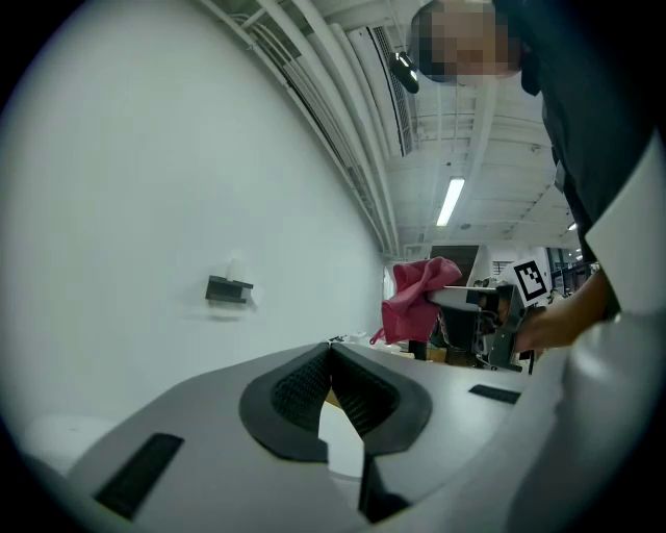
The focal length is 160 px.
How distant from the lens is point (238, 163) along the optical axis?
0.615 meters

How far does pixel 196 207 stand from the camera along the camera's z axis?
1.556 feet

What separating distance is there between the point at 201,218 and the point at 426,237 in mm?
3955

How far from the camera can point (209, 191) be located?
513 mm

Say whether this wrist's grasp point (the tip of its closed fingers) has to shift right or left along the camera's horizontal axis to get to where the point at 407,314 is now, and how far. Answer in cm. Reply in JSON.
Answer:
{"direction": "right", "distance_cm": 9.2}

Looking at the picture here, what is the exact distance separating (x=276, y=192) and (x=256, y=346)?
0.877m

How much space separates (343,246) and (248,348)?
4.528 ft

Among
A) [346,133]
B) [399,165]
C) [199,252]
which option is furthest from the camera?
[399,165]

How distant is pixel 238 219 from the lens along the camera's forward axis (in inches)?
25.74

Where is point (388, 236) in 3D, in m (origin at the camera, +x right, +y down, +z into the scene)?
(1.174, -0.629, 3.097)

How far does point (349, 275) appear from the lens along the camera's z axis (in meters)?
1.928

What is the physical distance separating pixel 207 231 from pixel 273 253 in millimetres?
375

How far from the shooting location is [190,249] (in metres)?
0.471

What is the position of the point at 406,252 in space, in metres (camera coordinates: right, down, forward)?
(2.023, -0.403, 4.008)

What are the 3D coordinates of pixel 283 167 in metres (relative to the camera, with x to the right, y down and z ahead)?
(-0.310, -0.648, 0.892)

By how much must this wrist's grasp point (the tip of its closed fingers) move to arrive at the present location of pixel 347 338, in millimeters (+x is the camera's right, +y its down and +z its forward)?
(157, 713, 1480)

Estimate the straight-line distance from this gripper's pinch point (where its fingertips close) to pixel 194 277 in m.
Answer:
0.650

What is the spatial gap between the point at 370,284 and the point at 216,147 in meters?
2.925

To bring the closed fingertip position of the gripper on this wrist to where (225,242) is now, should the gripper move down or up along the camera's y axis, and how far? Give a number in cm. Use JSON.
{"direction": "up", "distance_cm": 16.3}

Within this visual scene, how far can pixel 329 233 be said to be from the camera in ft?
4.779

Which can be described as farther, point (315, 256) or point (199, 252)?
point (315, 256)

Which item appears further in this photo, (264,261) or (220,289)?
(264,261)

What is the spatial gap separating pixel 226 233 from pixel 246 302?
1.044ft

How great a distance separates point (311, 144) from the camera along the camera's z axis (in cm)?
114.8

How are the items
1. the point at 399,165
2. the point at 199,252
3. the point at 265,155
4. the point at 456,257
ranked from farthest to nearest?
the point at 456,257
the point at 399,165
the point at 265,155
the point at 199,252

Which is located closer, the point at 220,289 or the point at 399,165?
the point at 220,289

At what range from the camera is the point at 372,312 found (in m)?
3.078
